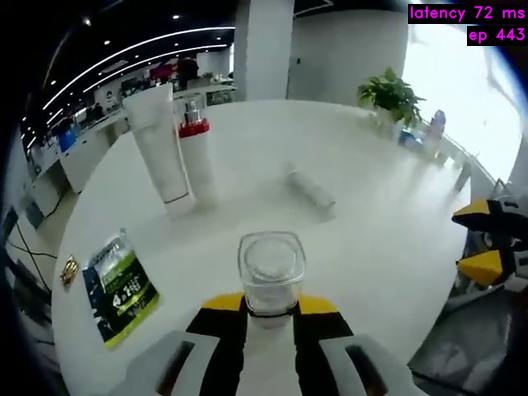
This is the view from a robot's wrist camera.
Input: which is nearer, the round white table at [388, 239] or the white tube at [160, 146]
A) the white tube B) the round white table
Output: A
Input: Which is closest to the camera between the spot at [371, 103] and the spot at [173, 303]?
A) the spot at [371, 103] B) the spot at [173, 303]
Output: B
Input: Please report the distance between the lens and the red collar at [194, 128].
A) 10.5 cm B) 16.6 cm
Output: B
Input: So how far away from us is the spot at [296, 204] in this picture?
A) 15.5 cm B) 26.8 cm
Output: B
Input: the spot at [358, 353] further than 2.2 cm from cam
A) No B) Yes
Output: B
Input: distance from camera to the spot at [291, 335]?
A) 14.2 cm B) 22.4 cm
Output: A
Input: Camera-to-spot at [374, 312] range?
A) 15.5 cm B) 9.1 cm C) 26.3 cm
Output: A
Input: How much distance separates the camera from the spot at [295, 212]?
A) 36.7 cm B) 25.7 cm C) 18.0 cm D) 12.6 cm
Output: B
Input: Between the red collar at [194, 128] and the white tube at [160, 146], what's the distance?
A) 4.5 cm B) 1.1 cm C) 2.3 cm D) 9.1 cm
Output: A
